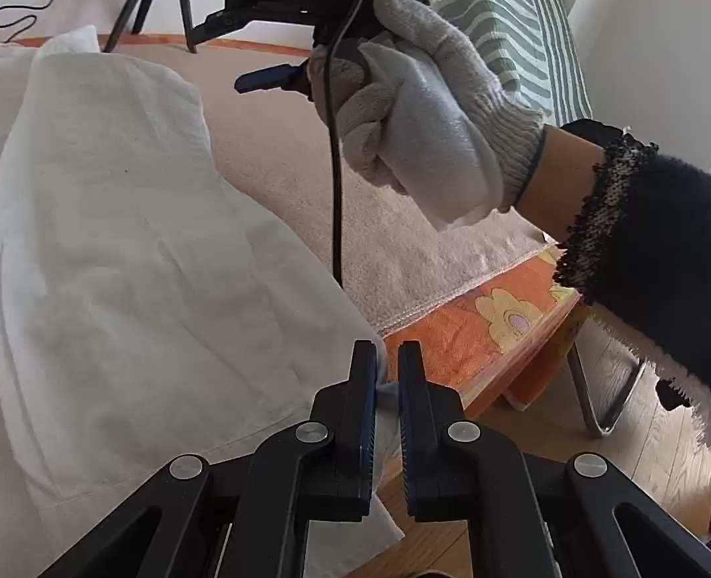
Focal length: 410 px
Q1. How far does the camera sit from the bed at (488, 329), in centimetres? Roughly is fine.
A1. approx. 24 centimetres

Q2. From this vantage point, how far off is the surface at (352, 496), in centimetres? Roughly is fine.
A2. approx. 7 centimetres

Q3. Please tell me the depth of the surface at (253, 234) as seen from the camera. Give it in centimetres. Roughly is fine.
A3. approx. 19 centimetres

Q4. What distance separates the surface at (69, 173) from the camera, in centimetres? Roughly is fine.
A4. approx. 18 centimetres

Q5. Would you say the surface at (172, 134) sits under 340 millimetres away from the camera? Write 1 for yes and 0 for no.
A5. 1

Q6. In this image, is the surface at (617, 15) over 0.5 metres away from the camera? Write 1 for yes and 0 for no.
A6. 1

